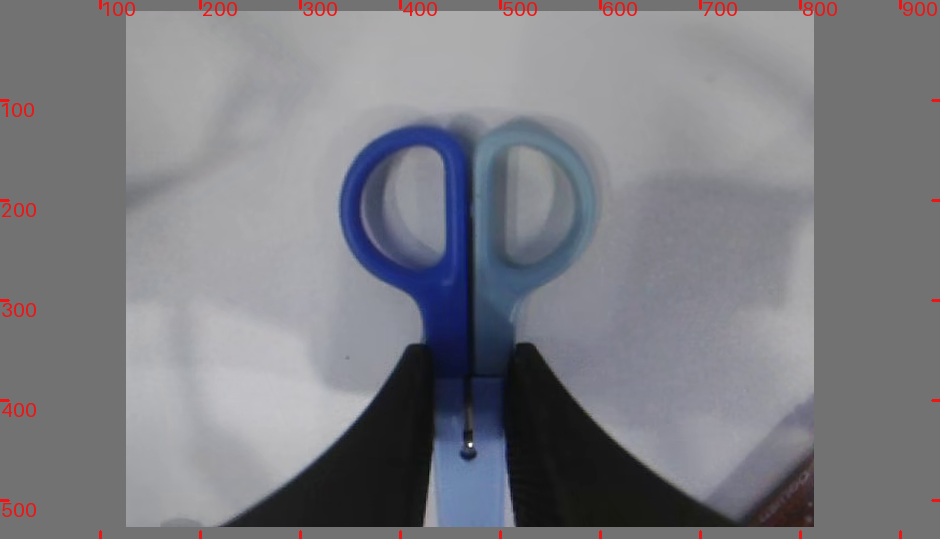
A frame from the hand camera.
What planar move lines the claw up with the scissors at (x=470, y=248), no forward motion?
Right by 0 cm and up by 3 cm.
